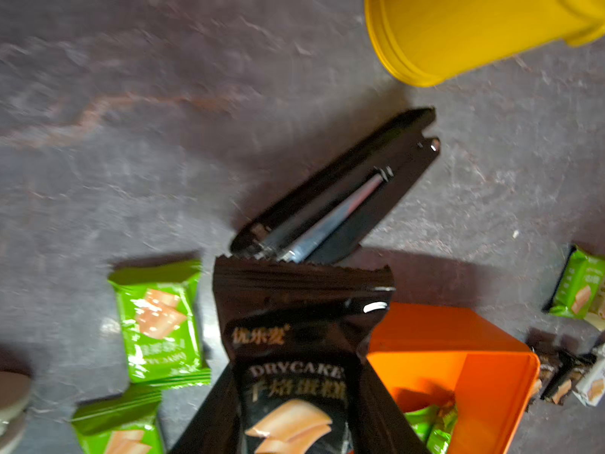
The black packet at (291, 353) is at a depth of 7.2 cm.
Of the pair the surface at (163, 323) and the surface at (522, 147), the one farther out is the surface at (522, 147).
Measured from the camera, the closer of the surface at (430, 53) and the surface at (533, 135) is the surface at (430, 53).
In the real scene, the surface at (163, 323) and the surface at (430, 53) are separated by 22.1 cm, point to point.
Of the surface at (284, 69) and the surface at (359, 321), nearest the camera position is the surface at (359, 321).
